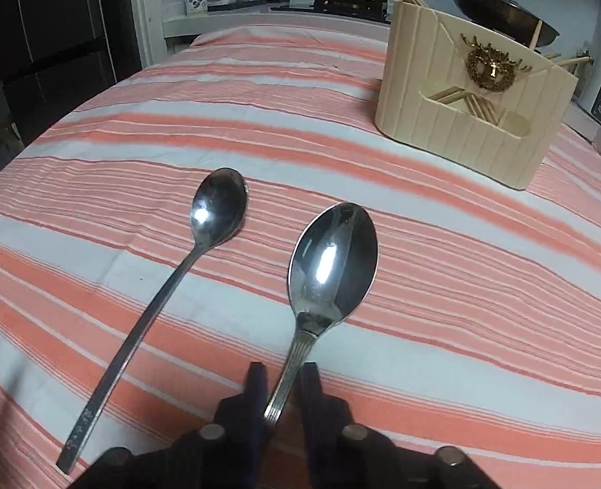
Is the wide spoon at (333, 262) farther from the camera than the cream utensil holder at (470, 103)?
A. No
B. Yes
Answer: A.
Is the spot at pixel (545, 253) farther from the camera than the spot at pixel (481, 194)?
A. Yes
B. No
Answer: B.
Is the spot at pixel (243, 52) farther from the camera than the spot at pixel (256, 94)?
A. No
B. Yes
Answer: B.
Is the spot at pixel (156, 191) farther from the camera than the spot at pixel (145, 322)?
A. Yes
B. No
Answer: A.
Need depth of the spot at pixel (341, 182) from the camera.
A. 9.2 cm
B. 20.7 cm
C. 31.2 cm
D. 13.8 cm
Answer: B.
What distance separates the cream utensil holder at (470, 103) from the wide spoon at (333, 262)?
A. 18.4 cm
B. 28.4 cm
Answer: A.
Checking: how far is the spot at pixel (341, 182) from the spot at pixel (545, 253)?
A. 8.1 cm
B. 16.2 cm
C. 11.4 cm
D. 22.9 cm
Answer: B.
